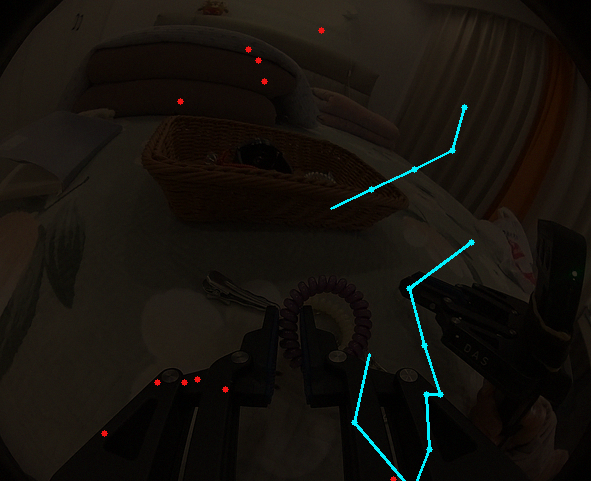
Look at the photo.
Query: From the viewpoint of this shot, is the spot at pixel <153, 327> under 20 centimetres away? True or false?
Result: True
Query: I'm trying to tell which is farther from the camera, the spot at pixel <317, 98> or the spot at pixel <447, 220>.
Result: The spot at pixel <317, 98>
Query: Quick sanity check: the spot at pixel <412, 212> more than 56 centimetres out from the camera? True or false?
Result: False
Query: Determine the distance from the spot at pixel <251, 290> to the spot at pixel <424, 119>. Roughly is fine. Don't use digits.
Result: Two hundred twenty-eight centimetres
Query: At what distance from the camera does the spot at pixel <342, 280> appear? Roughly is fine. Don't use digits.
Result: Twelve centimetres
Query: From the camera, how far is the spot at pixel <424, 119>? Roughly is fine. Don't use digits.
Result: One hundred fifty-eight centimetres
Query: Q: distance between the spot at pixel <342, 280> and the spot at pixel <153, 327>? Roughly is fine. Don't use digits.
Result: Eleven centimetres
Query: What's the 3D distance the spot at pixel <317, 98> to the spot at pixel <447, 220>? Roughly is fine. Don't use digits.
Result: One hundred sixteen centimetres
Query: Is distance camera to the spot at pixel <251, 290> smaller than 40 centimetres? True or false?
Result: True
